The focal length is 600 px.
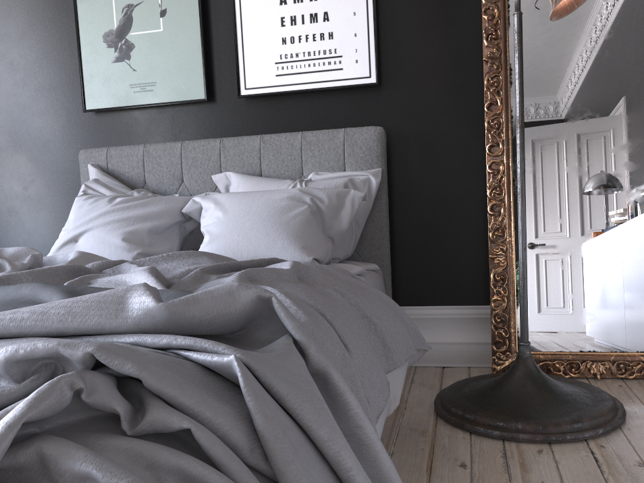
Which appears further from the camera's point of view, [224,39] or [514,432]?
[224,39]

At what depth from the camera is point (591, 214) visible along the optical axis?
2883 mm

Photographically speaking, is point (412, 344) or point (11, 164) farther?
point (11, 164)

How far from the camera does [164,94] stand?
3455 mm

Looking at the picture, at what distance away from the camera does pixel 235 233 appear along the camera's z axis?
2.63 m

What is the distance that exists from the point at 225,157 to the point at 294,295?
1.65 meters

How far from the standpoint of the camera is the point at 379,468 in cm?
111

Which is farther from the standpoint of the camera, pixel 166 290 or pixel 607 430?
pixel 607 430

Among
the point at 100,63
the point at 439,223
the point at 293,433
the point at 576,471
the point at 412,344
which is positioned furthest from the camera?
the point at 100,63

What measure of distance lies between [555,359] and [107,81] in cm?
289

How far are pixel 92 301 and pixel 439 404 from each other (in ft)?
5.97

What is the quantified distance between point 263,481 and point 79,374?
1.00 ft

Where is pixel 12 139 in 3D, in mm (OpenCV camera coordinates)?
(-1922, -630, 3769)

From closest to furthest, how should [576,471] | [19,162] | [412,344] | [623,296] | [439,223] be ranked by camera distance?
1. [576,471]
2. [412,344]
3. [623,296]
4. [439,223]
5. [19,162]

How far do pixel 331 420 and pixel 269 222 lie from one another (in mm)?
1701

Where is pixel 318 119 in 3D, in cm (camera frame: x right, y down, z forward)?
(-2, -67, 331)

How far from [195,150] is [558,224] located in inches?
76.6

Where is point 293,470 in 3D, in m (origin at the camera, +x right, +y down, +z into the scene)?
(-0.04, 0.33, 0.85)

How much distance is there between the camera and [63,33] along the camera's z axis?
3632 millimetres

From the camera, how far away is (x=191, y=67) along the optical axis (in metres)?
3.40

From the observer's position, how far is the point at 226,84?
3.42 m

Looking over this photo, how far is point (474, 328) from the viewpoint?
10.4 feet

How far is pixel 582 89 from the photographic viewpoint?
290 centimetres
